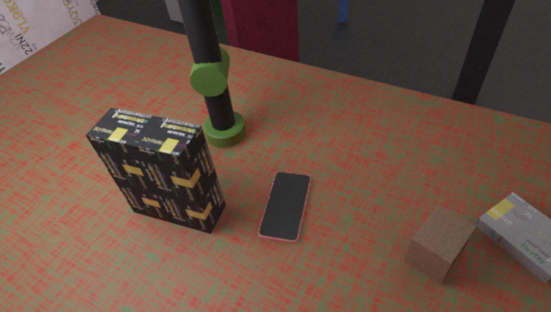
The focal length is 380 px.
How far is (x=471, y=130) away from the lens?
0.756m

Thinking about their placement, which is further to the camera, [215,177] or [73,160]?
[73,160]

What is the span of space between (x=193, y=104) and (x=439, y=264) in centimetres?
61.0

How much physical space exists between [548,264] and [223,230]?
1.594 ft

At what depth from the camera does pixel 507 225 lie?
58.7 cm

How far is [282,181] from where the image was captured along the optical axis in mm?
700

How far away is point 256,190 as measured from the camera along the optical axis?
0.702 metres

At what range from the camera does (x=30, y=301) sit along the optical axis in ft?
1.945

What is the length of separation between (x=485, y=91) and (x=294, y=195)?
1.872m

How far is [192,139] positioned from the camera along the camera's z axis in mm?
523

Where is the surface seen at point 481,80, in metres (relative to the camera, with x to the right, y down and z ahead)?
(1.001, -0.367, 1.859)

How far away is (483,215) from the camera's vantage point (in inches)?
23.73

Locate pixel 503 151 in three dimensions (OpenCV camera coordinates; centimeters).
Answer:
(42.5, -0.9, 71.5)

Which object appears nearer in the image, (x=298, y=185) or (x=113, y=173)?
(x=113, y=173)

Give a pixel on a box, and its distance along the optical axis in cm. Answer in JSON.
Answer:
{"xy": [438, 244], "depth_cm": 52.8}

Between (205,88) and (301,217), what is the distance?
0.279 meters

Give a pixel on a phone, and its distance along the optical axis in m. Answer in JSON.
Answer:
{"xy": [285, 207], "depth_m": 0.661}

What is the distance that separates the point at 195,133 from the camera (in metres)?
0.529

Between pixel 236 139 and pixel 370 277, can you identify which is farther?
pixel 236 139
